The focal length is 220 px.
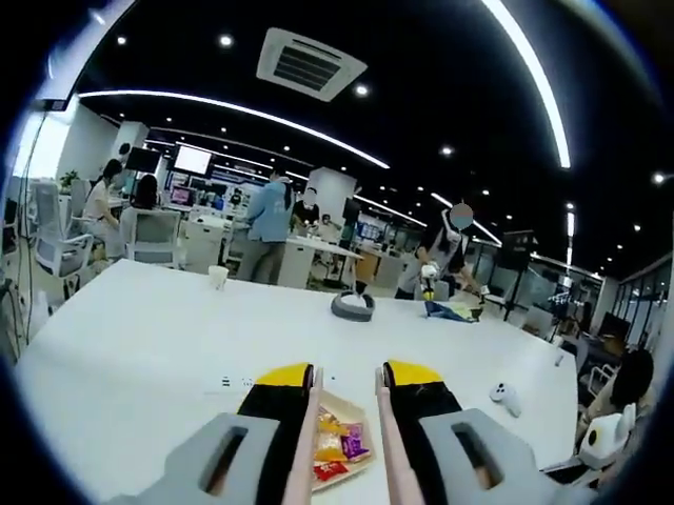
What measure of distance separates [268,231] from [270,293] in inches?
52.70

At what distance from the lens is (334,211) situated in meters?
5.50

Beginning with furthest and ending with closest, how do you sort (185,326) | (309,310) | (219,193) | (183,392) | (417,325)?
(219,193) > (417,325) > (309,310) > (185,326) > (183,392)

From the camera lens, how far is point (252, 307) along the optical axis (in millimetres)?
665

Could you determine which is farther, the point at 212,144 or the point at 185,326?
the point at 212,144

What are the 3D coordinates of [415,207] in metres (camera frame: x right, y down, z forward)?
(1.840, -1.324, 5.408)

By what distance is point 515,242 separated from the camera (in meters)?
1.56

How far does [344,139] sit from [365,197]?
7.312 feet

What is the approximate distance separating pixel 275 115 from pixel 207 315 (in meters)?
3.35

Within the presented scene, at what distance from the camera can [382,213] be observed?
564.7 centimetres

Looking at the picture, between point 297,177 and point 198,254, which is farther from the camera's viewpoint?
point 297,177

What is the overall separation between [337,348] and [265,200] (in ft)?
5.83

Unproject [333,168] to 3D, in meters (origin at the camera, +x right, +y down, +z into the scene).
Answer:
(-0.277, -2.402, 5.569)

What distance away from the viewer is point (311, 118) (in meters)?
3.17

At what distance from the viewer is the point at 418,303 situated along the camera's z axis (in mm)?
1341

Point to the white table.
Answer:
[147,337]

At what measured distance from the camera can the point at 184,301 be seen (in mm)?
531

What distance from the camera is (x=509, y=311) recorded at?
1570mm
